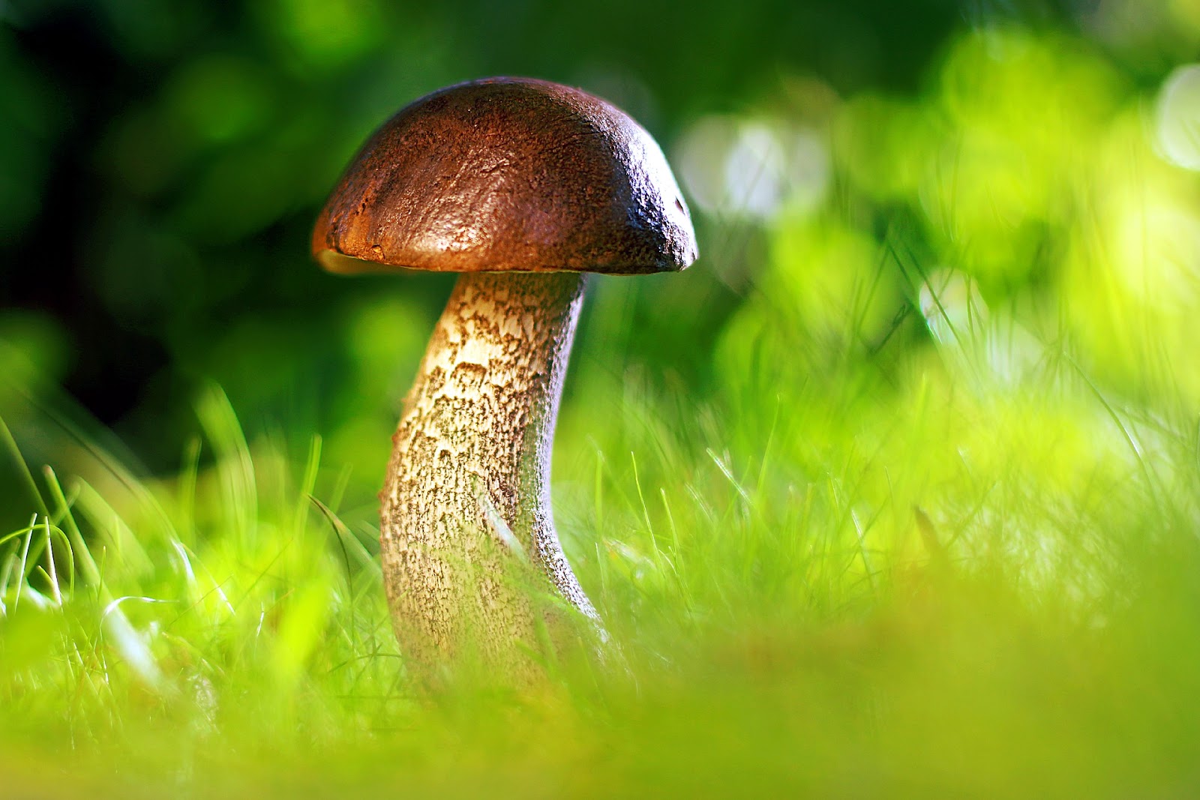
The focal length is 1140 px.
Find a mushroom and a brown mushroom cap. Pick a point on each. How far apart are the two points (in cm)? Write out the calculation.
Mushroom: at (495, 332), depth ≈ 27.9 cm
Brown mushroom cap: at (507, 190), depth ≈ 23.8 cm
Offset in the image plane ≈ 2.8 cm
Depth offset = 27.9 − 23.8 = 4.1 cm
Total distance = √(offset in the image plane² + depth offset²) = √(2.8² + 4.1²) = 5.0 cm
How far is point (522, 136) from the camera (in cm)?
24.5
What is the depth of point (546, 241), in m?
0.23
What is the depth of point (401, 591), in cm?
27.7
